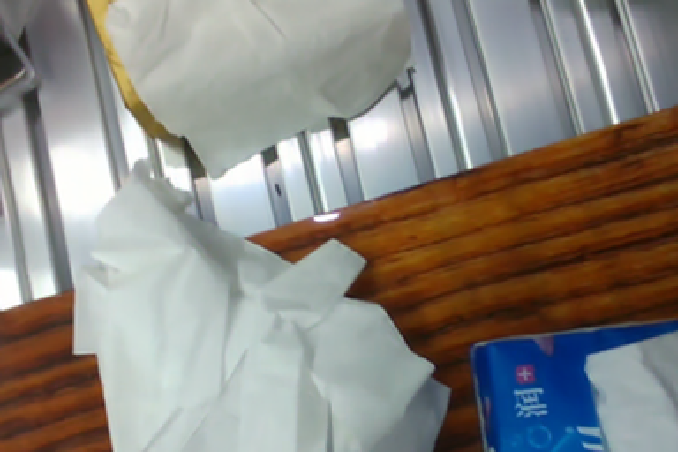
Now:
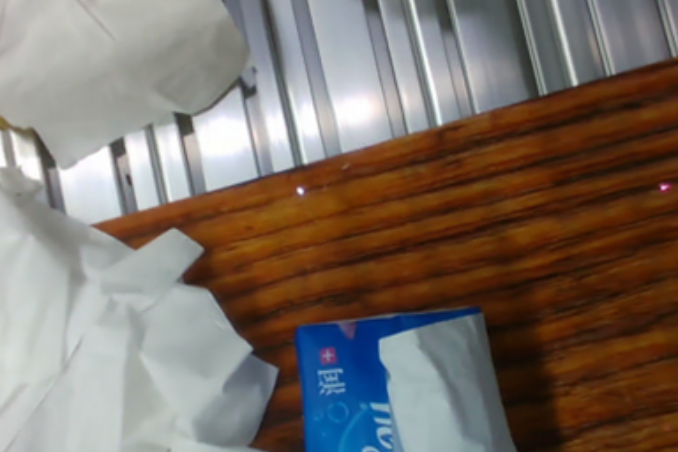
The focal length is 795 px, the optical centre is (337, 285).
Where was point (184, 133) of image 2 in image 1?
[338, 138]
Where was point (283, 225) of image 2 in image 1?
[449, 234]
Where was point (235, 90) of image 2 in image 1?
[393, 92]
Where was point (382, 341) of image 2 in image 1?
[591, 358]
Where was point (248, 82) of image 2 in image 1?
[402, 83]
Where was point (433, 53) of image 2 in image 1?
[605, 49]
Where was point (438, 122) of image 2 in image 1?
[614, 120]
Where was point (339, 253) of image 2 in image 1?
[512, 263]
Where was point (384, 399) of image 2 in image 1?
[593, 423]
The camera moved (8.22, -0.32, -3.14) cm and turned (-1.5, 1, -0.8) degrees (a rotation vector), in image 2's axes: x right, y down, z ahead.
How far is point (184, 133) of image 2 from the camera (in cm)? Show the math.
Same point in image 1: (338, 138)
Lens distortion: small
Corrected for the turn = (338, 138) rotated by (1.5, -1, 0.8) degrees = (326, 116)
Shift in x = 326 - 184 = 142 px
Pixels from centre = 326 - 337 = -11 px
Depth = (focal length × move right - pixels from centre × move ahead) / shift = (795 × 8.22 - (-11) × (-3.14)) / 142 = (6534.9 - 34.54) / 142 = 6500.36 / 142 = 45.8 cm
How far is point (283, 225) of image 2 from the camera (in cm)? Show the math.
Same point in image 1: (449, 234)
Lens distortion: small
Corrected for the turn = (449, 234) rotated by (1.5, -1, 0.8) degrees = (436, 215)
Shift in x = 436 - 283 = 153 px
Pixels from centre = 436 - 337 = 99 px
Depth = (focal length × move right - pixels from centre × move ahead) / shift = (795 × 8.22 - 99 × (-3.14)) / 153 = (6534.9 - (-310.86)) / 153 = 6845.76 / 153 = 44.7 cm
